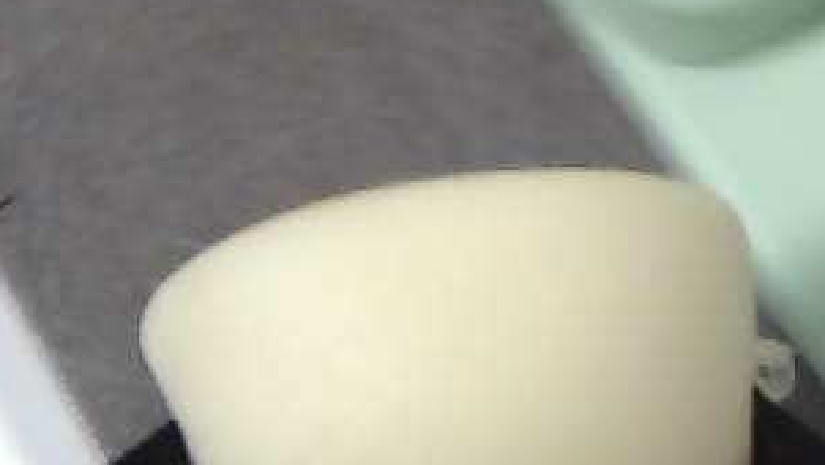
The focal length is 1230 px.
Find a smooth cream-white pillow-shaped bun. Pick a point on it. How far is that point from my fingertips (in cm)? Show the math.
Where the fingertips would meet: at (484, 431), depth ≈ 12.3 cm
Smooth cream-white pillow-shaped bun: at (457, 392), depth ≈ 9.5 cm
Forward = object depth - fingertip depth = 9.5 - 12.3 = -2.8 cm
Right of the fingertips ≈ -0.2 cm
Down from the fingertips ≈ -1.0 cm
Distance = √(forward² + right² + down²) = √((-2.8)² + (-0.2)² + (-1.0)²) = 3.0 cm
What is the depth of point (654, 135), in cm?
24.7
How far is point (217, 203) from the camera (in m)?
0.303
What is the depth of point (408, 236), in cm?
10.0
